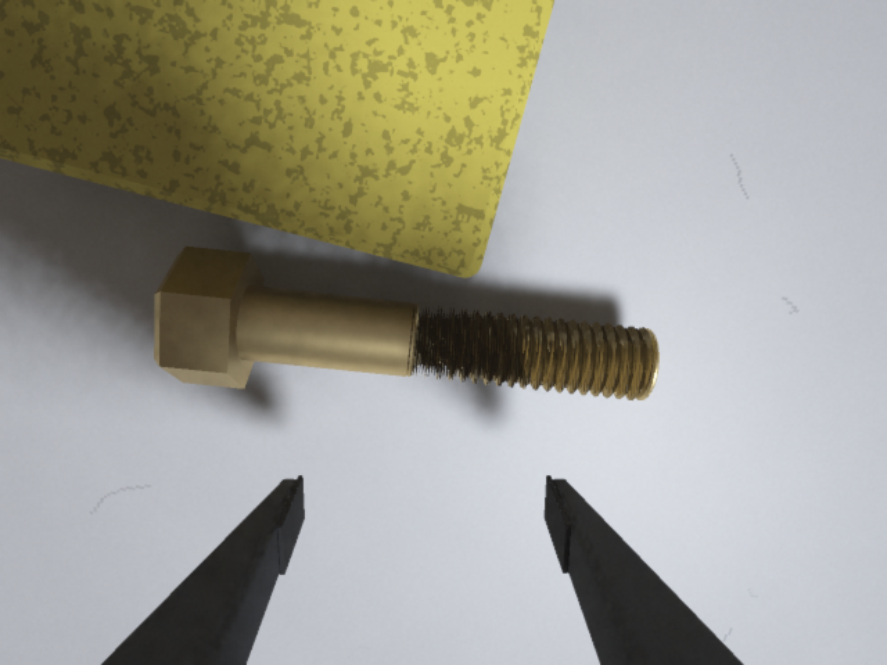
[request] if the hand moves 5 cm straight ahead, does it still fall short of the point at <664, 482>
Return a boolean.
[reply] false
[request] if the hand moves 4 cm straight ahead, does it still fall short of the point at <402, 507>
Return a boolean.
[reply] false
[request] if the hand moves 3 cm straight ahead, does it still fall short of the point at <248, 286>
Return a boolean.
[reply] false
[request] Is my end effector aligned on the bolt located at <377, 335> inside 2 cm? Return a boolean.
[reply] false
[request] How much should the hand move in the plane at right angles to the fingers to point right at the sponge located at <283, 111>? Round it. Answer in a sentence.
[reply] Before approaching the sponge located at <283, 111>, the arm must first move 2 cm left and 7 cm up.
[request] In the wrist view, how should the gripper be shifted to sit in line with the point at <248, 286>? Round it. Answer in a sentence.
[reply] In the wrist camera view, aligning the jaws with the point at <248, 286> takes a move of 4 cm left and 4 cm up.
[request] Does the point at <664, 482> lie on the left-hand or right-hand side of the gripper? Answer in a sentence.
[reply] With the gripper as reference, the point at <664, 482> sits to the right.
